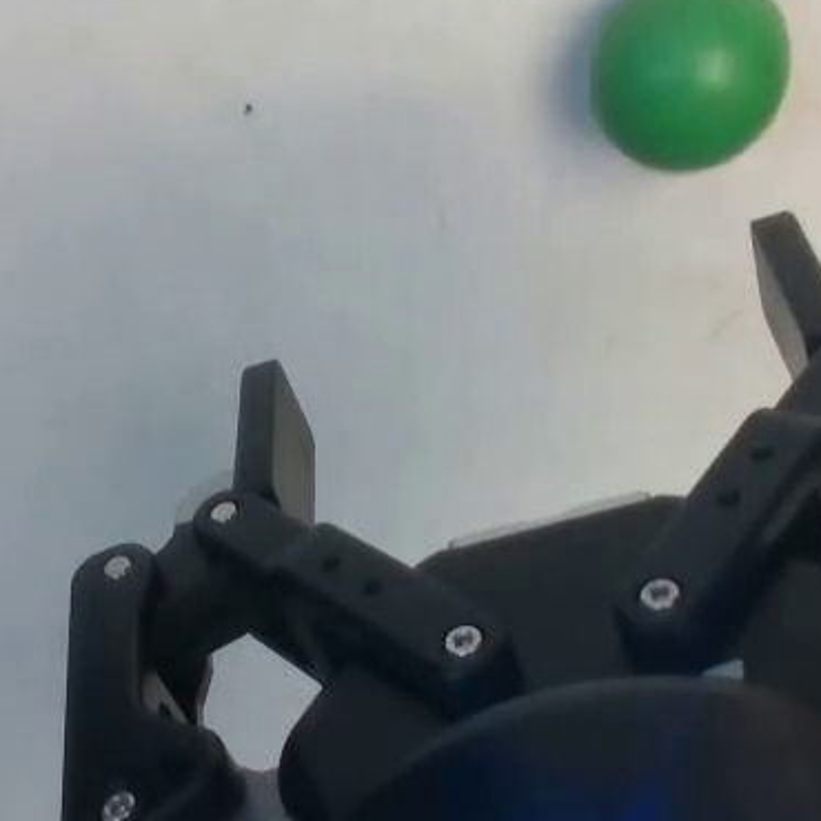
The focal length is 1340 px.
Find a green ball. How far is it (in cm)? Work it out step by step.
Position in the image: (693, 65)
Opposite edges: (591, 66), (788, 66)
Span in the image = 788 - 591 = 197 px
Physical span ~ 4.1 cm
Depth = focal length * physical span / span in the image = 1340 * 4.1 / 197 = 27.9 cm
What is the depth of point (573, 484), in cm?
40.4
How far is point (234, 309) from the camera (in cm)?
37.6
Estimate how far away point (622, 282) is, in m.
0.361
